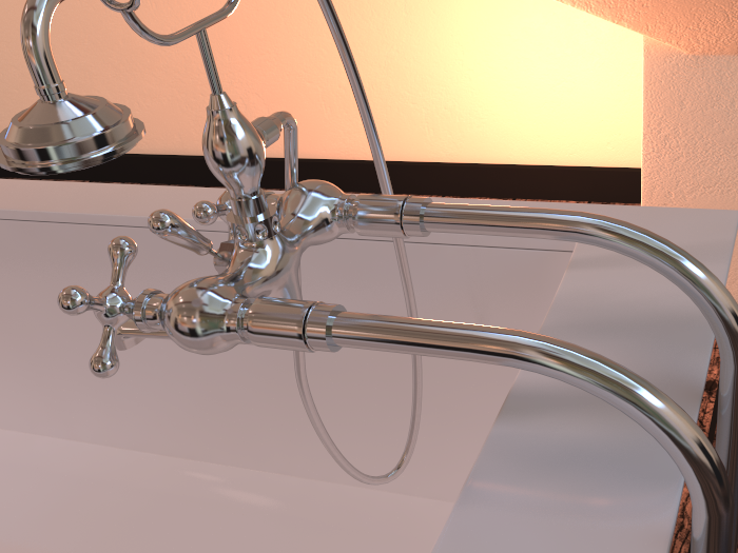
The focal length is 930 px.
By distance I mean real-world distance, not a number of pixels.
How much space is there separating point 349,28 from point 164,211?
6.90 feet

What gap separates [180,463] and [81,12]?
6.60ft

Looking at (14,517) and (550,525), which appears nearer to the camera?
(550,525)

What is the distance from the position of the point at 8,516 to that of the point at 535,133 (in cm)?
174

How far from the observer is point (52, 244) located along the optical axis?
1.22 m

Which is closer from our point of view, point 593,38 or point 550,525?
point 550,525

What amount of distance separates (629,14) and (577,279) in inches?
38.6

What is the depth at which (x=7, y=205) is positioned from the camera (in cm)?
123

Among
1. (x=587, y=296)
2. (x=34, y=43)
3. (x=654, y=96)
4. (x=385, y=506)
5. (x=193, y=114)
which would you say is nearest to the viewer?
(x=34, y=43)

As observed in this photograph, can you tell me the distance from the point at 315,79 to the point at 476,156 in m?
0.51

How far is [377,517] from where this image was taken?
115cm

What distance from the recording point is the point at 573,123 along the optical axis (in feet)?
8.15

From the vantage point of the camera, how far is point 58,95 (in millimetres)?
455

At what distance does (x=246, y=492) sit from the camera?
1.23 meters

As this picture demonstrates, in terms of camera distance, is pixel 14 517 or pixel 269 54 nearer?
pixel 14 517

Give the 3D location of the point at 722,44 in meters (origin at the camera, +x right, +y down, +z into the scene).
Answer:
(0.64, -0.42, 1.69)

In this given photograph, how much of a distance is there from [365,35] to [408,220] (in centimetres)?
202

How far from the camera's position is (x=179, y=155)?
307 cm

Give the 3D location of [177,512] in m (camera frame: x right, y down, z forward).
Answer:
(-0.25, 0.31, 1.22)

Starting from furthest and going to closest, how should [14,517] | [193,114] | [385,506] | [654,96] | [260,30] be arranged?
[193,114]
[260,30]
[654,96]
[14,517]
[385,506]

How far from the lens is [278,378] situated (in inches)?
47.1

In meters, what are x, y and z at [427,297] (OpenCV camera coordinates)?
(0.07, 0.02, 1.03)

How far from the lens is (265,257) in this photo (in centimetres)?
62
